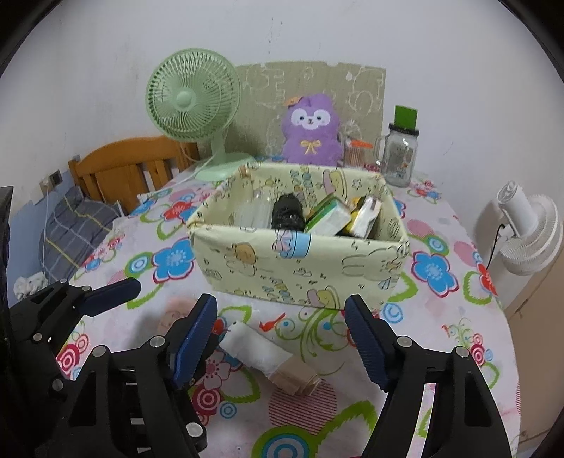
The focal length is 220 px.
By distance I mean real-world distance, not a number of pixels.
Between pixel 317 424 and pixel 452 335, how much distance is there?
174 mm

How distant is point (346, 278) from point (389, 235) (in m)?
0.058

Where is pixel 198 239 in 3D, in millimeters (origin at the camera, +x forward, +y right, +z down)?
(180, -71, -2)

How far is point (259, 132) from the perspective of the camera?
1.864 ft

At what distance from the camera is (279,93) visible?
48.2cm

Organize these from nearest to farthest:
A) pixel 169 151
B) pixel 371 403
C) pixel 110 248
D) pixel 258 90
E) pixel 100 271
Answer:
pixel 371 403, pixel 100 271, pixel 110 248, pixel 258 90, pixel 169 151

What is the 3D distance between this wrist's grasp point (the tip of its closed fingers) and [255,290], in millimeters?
93

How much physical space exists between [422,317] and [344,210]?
5.98 inches

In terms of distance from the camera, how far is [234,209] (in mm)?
265

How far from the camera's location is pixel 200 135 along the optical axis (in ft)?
1.330

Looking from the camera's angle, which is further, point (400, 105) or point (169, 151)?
point (169, 151)

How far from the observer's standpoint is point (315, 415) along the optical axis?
13.5cm

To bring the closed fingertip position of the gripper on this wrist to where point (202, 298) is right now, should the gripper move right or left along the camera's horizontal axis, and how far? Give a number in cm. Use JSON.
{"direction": "left", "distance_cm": 4.2}

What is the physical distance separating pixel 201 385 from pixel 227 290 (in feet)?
0.356

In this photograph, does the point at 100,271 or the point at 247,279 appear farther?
the point at 100,271

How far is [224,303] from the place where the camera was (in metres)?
0.231

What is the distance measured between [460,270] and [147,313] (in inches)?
17.00

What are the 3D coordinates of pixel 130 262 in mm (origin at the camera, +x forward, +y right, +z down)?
(288, -240, 34)

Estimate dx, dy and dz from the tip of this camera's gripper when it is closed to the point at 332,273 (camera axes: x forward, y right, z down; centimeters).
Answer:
(4.7, 4.3, -1.0)

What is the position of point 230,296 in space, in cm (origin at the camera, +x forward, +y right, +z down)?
(23.9, -5.7, 6.3)

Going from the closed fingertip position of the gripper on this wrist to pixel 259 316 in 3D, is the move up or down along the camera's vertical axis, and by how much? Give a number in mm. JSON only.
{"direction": "down", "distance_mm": 42}

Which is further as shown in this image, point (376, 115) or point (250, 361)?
point (376, 115)

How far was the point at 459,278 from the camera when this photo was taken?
0.227 m

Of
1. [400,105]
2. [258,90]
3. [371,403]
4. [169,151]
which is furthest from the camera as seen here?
[169,151]

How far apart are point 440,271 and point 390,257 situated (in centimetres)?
16.8

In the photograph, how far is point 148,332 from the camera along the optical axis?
0.653ft

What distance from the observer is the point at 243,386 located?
0.525 feet
